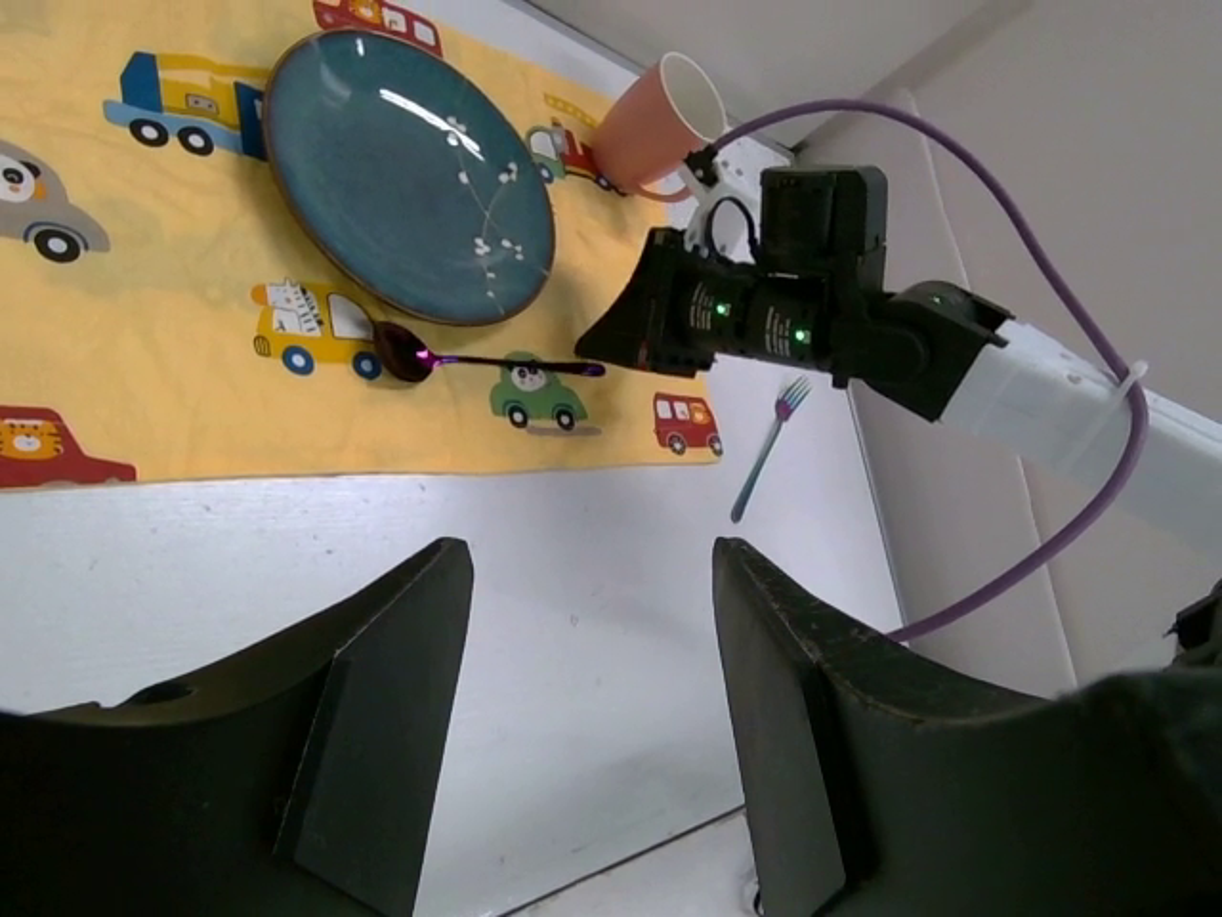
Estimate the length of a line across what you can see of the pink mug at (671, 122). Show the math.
Physical span ≈ 12.0 cm
Edges: (621, 190), (706, 75)
Span in pixels = √((706 − 621)² + (190 − 75)²) = 143 px
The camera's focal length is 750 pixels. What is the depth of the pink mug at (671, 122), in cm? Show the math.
Depth = focal length × physical span / span in pixels = 750 × 12.0 / 143 = 62.9 cm
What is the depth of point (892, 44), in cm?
85.5
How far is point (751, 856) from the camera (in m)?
0.57
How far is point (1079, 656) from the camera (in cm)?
76.6
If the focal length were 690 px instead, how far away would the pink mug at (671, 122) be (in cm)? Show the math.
Depth = focal length × physical span / span in pixels = 690 × 12.0 / 143 = 57.9 cm
